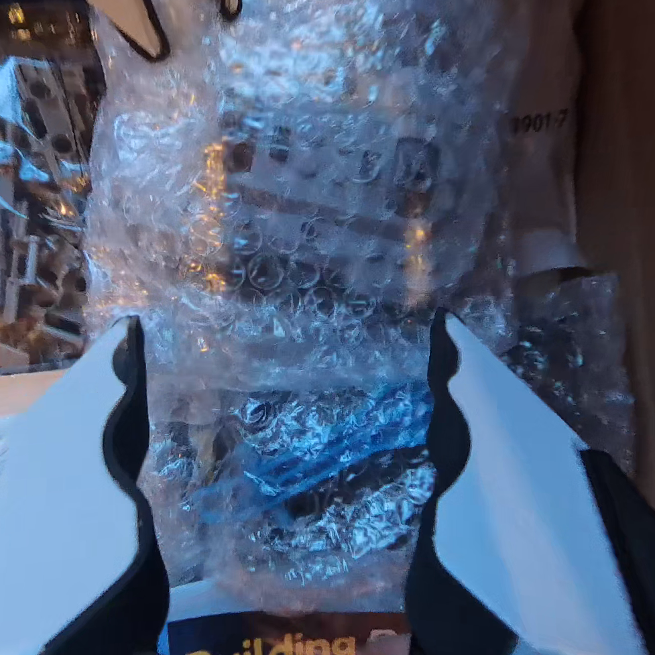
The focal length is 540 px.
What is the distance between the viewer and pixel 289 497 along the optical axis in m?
0.148

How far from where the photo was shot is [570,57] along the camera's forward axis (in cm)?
18.4

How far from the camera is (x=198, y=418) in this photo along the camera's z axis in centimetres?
15.0

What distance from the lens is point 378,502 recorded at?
14.9cm

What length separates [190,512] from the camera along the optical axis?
15.0 cm

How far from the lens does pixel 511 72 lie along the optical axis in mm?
170

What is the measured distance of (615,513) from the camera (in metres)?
0.079

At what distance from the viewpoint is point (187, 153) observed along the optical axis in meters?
0.139

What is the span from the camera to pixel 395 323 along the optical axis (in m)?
0.153
